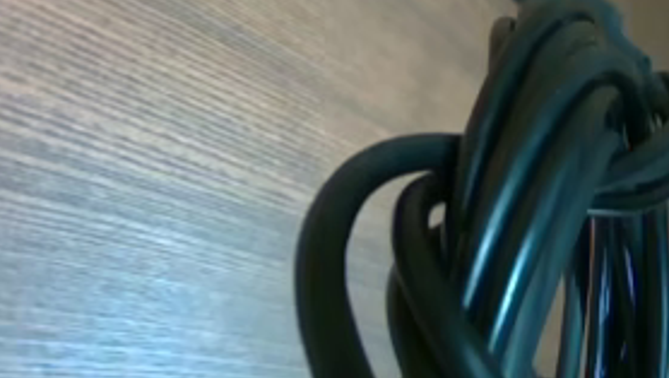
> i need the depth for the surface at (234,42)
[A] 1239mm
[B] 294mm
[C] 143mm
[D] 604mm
[B] 294mm
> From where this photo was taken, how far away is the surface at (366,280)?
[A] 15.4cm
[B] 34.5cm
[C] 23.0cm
[B] 34.5cm
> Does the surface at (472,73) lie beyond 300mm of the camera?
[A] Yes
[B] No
[A] Yes
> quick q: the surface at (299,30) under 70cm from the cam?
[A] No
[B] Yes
[B] Yes
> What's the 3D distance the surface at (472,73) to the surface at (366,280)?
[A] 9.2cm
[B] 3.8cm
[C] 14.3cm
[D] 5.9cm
[C] 14.3cm
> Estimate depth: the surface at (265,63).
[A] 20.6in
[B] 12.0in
[B] 12.0in
